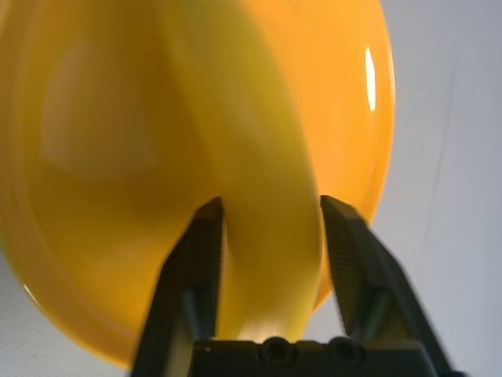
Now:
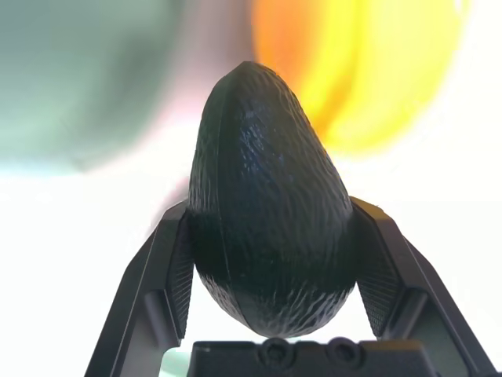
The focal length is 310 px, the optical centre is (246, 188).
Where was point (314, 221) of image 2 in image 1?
moved
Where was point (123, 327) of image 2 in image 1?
on the gripper
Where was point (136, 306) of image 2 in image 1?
on the gripper
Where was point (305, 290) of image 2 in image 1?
moved
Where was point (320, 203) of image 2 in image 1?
moved
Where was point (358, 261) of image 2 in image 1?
moved
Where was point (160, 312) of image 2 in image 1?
on the gripper
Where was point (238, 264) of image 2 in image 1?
moved
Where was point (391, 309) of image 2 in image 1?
on the gripper
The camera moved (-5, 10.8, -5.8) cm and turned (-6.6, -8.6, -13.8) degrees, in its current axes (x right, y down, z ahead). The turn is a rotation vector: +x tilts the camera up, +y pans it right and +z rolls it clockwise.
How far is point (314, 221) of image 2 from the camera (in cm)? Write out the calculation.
In image 1: it moved, so can't triangulate
Estimated depth ≈ 9.8 cm
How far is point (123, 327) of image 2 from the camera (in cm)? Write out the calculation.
In image 1: it moves with the camera, so can't triangulate
Estimated depth ≈ 7.8 cm
